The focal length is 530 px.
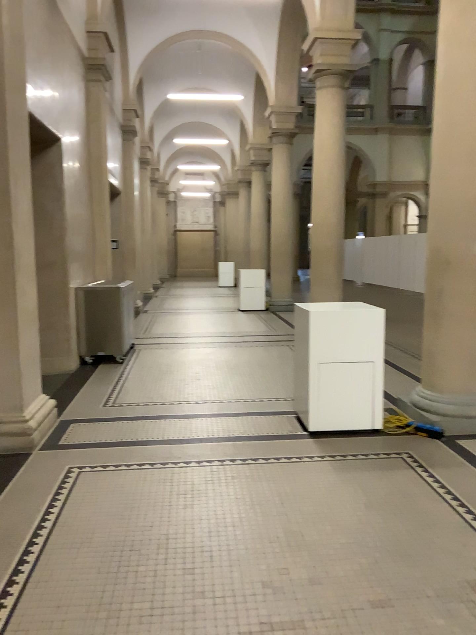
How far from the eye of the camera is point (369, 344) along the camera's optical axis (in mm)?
4160

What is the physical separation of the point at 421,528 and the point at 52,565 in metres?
1.86

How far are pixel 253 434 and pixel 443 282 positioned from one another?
6.45 ft

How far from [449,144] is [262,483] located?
296 cm

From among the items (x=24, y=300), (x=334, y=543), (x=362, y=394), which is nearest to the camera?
(x=334, y=543)

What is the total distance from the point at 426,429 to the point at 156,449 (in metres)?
2.13

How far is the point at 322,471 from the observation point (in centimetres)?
350

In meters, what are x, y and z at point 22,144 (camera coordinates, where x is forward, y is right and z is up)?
(3.91, -1.61, 1.27)

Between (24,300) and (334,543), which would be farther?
(24,300)

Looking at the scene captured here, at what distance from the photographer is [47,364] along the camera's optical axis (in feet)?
16.1

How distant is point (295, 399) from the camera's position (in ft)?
15.7

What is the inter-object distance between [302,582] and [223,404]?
253 centimetres

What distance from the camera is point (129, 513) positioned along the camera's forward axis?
2.94m

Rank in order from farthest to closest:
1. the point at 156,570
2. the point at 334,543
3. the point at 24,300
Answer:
the point at 24,300
the point at 334,543
the point at 156,570

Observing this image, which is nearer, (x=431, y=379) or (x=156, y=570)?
(x=156, y=570)

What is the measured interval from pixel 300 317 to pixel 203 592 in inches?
100

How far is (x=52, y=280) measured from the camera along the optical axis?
15.8ft

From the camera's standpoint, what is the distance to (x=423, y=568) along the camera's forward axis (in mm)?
2436

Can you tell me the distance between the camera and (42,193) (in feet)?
14.8

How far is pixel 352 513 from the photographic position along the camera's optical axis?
9.64 ft

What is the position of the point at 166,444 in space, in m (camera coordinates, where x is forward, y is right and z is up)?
(3.99, -0.55, -0.97)

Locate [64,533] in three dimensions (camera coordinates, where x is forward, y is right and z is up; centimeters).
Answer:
(274, -91, -113)
